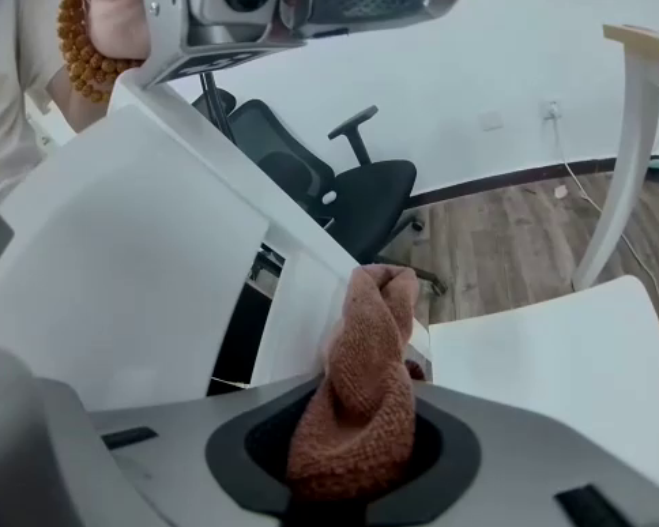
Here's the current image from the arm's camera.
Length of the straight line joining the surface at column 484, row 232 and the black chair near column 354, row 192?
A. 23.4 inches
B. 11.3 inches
A
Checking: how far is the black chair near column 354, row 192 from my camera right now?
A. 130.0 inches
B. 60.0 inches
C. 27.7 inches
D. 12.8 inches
C
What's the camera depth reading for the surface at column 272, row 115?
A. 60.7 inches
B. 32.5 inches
B
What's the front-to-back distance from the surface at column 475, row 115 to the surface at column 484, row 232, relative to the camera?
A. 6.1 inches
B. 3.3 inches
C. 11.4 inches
A
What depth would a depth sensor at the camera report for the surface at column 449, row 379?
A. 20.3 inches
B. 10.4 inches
B
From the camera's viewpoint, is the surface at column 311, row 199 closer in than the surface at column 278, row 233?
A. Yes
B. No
B
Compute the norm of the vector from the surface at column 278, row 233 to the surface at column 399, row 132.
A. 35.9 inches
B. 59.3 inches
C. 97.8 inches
A
